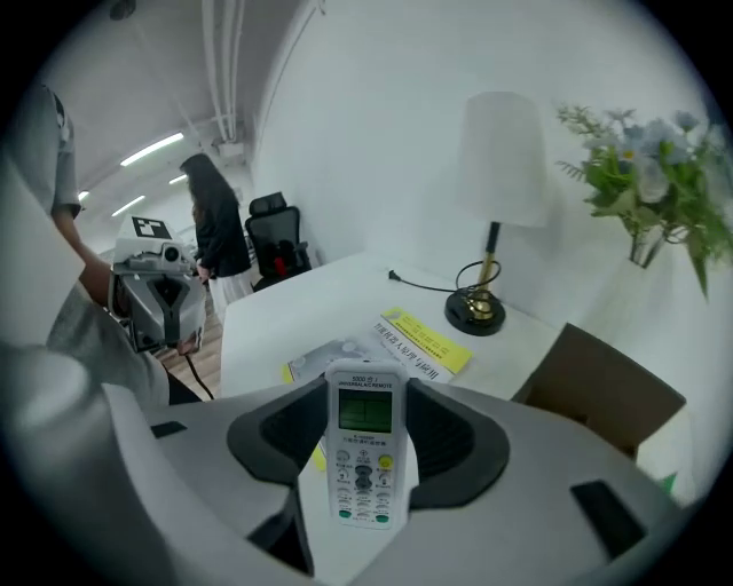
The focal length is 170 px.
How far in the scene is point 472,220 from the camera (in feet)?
1.156

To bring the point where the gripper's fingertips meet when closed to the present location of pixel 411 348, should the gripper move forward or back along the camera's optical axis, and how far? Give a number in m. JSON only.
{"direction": "forward", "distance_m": 0.171}

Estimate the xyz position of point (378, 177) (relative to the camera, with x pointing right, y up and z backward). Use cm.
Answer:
(3.8, 40.9, -53.4)

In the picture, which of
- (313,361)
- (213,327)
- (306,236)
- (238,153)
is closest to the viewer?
(313,361)

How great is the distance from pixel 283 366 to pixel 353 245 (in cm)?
69.3

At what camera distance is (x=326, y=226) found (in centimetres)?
103.1

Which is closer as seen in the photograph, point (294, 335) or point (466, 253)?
point (294, 335)

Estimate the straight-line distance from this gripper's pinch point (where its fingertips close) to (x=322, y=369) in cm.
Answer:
18.0

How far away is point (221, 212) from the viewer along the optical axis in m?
0.711

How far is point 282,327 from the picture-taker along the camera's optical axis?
377 millimetres

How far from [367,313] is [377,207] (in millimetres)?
425

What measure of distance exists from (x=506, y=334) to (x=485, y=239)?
21.6 cm

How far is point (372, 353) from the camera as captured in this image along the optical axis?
280mm

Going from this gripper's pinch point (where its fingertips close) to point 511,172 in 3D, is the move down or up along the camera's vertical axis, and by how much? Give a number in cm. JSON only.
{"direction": "up", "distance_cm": 20.0}

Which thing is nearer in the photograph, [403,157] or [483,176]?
[483,176]

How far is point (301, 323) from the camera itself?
1.257ft

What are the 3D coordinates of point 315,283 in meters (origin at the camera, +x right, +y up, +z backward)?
(-0.168, 0.038, -0.545)

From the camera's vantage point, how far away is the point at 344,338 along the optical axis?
0.319 m

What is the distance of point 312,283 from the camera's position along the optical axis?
0.548 meters

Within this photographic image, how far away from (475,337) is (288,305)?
459 millimetres

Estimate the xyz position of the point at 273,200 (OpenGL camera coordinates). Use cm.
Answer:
(-82.0, 82.2, -128.8)

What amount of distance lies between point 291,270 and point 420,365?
152.4cm

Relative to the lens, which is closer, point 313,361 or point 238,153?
point 313,361

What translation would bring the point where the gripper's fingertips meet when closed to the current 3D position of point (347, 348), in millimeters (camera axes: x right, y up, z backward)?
(-28, -40, -187)

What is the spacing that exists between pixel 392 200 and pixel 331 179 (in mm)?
452

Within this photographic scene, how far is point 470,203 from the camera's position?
0.204m

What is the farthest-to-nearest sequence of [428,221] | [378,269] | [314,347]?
[378,269] → [428,221] → [314,347]
